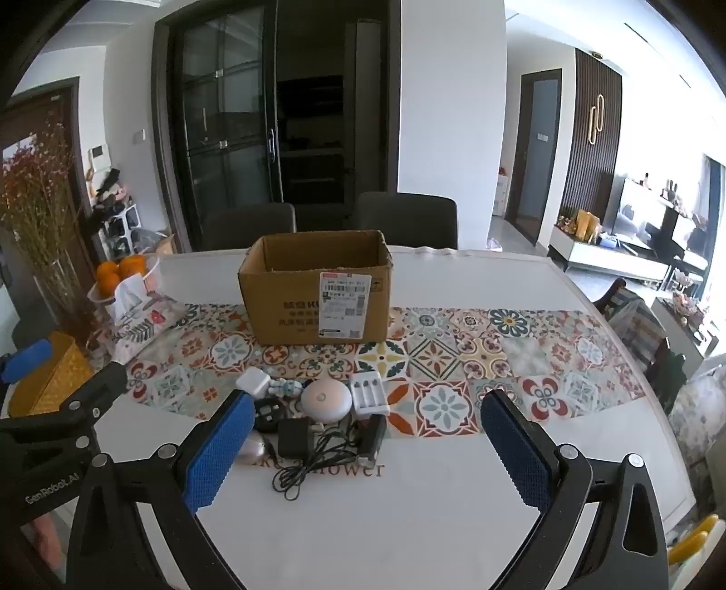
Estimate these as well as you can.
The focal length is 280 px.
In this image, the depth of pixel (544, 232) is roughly two hundred fifty centimetres.
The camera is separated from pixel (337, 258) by fifty-four centimetres.
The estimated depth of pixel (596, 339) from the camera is forty-nine centimetres.
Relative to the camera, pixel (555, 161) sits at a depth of two hundred seven centimetres.
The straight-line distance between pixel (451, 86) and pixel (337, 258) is one hundred thirty-three centimetres.
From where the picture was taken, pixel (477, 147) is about one hundred thirty centimetres away.
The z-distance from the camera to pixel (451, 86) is one hundred nine centimetres.
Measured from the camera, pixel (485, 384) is forty-two centimetres away.
